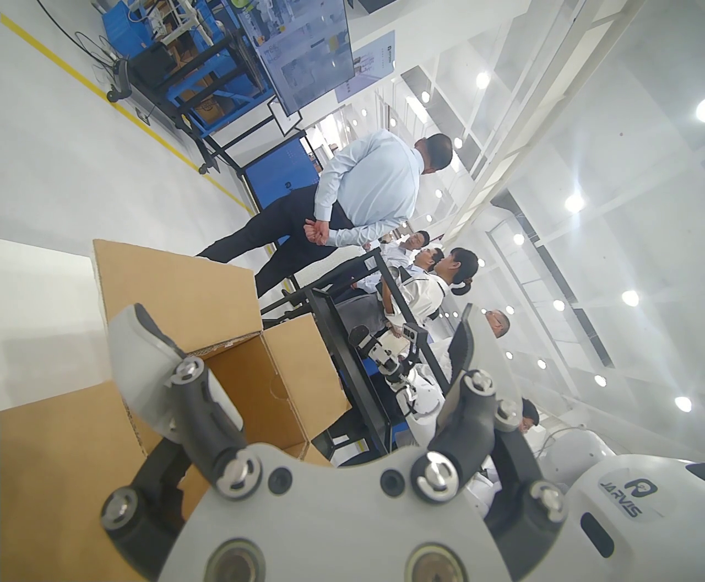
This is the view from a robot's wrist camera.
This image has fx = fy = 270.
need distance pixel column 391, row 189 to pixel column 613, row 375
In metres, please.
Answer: That's roughly 6.05 m.
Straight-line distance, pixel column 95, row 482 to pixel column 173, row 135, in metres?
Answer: It comes to 2.96 m.
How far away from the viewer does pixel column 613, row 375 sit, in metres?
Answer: Pixel column 613, row 375 sits about 4.47 m away.
